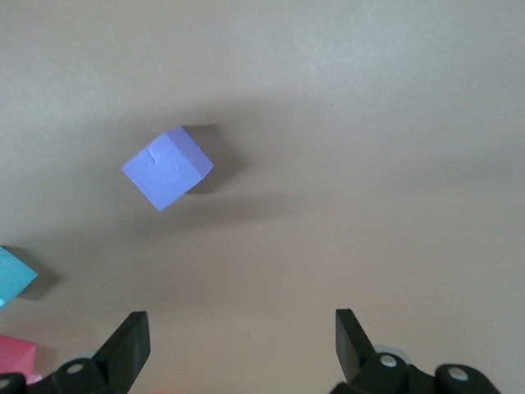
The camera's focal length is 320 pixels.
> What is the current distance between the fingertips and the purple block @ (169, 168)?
195 millimetres
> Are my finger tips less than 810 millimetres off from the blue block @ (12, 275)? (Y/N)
Y
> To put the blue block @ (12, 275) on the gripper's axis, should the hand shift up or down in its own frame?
down
